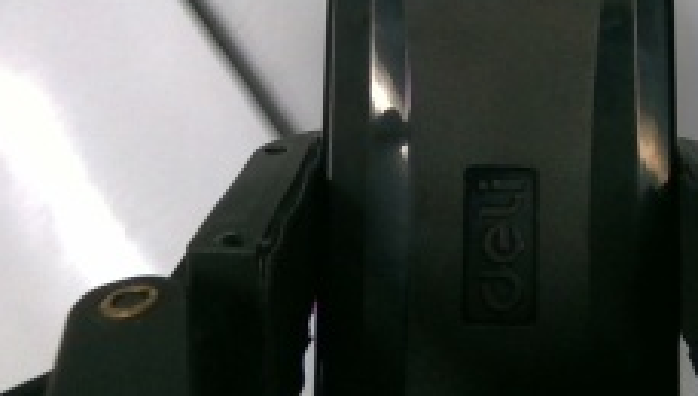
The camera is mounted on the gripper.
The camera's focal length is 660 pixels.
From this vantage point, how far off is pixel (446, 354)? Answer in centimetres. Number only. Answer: 7.5
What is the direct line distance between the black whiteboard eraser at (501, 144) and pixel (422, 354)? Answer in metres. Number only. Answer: 0.026
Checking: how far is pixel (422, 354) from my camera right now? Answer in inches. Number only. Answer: 3.0
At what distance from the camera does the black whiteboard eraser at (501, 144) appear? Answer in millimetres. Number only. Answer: 77
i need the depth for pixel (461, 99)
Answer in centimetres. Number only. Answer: 7.7
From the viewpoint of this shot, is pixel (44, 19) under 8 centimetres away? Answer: No.
